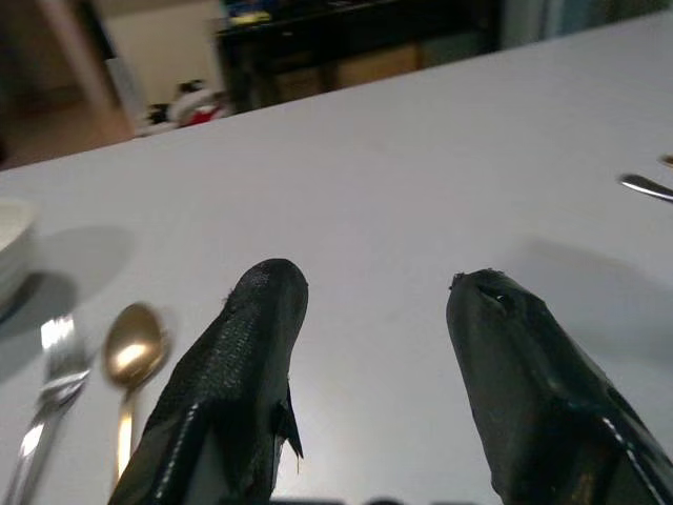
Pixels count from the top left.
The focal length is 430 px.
[request] Please tell me the depth of pixel (169,392) as seen from the camera. (Unit: centimetres) Return JSON.
[reply] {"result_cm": 6.3}
[request] Straight-line distance, pixel (378,369) to pixel (98,309) (centimetres)? Return JSON.
[reply] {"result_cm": 21.3}
[request] Need the closer of pixel (613,390) and pixel (129,328) to the camera. Return JSON.
[reply] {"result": "pixel (613,390)"}
[request] What depth does the camera see pixel (378,369) at (centimetres)? Return JSON.
[reply] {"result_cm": 23.1}
[request] camera to pixel (58,316) distance pls
(Unit: centimetres) Return JSON.
[reply] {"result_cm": 31.3}
